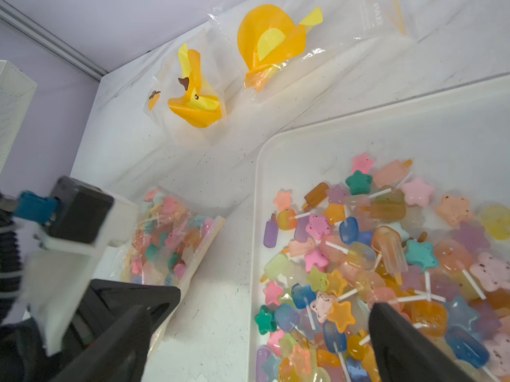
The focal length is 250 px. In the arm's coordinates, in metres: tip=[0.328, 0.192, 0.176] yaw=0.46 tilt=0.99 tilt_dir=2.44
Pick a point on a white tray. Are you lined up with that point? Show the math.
White tray: at (486, 136)
Spot straight below the gripper: (342, 306)
Offset right in the picture ≈ 0.127 m
Offset up in the picture ≈ 0.120 m
Picture right, in the arm's axes = (cos(yaw), sin(yaw)) = (cos(0.46), sin(0.46)) = (0.896, 0.444)
Picture up, in the arm's axes = (-sin(yaw), cos(yaw)) = (-0.444, 0.896)
Move = offset right · picture right + offset up · picture up = 0.127 · (0.896, 0.444) + 0.120 · (-0.444, 0.896) = (0.061, 0.164) m
New position = tip + move = (0.328, 0.192) + (0.061, 0.164) = (0.389, 0.356) m
Length of the move = √(0.061² + 0.164²) = 0.175 m
Lined up (within 0.02 m)? 0.175 ≥ 0.02, so no
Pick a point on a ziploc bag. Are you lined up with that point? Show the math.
Ziploc bag: at (289, 20)
Spot straight below the gripper: (342, 306)
Offset right in the picture ≈ -0.019 m
Offset up in the picture ≈ 0.300 m
Picture right, in the arm's axes = (cos(yaw), sin(yaw)) = (cos(0.46), sin(0.46)) = (0.896, 0.444)
Picture up, in the arm's axes = (-sin(yaw), cos(yaw)) = (-0.444, 0.896)
Move = offset right · picture right + offset up · picture up = -0.019 · (0.896, 0.444) + 0.300 · (-0.444, 0.896) = (-0.150, 0.260) m
New position = tip + move = (0.328, 0.192) + (-0.150, 0.260) = (0.178, 0.452) m
Length of the move = √((-0.150)² + 0.260²) = 0.300 m
Lined up (within 0.02 m)? 0.300 ≥ 0.02, so no
